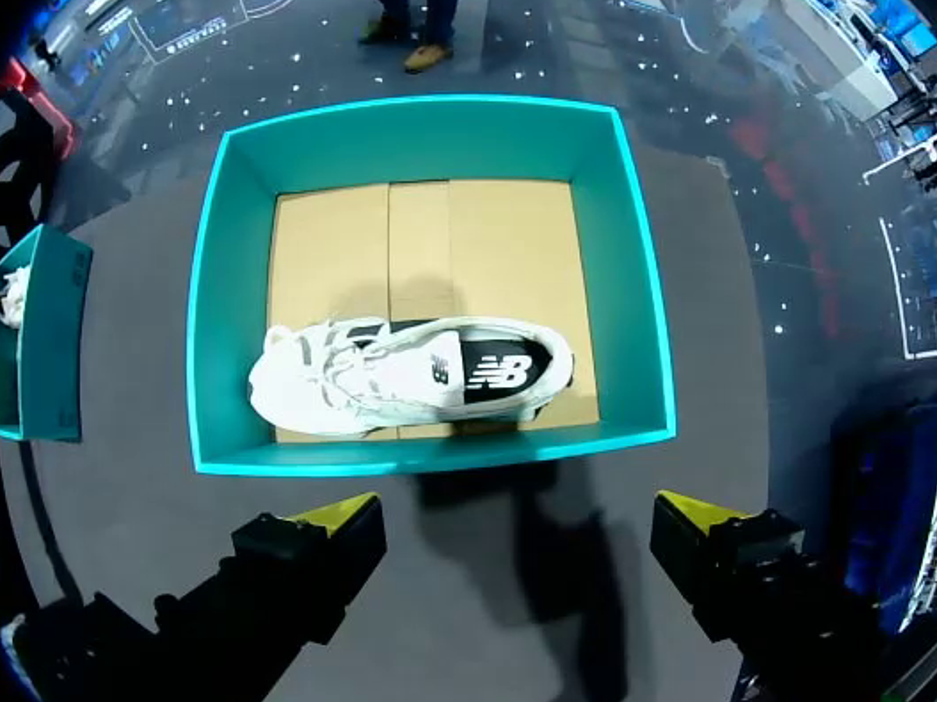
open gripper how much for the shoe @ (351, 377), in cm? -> roughly 7.9 centimetres
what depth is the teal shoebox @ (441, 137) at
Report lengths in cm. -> roughly 31.0 centimetres
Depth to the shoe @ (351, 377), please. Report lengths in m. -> roughly 0.271 metres
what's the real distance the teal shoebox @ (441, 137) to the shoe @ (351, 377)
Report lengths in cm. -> roughly 23.8 centimetres
